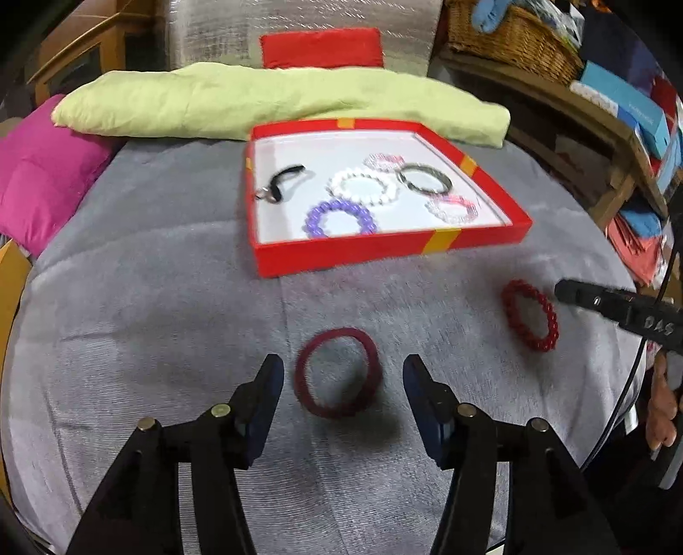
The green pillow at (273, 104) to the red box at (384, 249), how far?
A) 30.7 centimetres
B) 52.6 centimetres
A
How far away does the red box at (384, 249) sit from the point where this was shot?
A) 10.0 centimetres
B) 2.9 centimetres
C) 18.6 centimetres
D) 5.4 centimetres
C
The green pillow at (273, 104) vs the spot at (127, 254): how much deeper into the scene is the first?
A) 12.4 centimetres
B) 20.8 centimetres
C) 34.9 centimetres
A
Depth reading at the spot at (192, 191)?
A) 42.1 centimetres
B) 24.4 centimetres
B
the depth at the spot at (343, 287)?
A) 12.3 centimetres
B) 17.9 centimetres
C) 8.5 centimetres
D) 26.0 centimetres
B
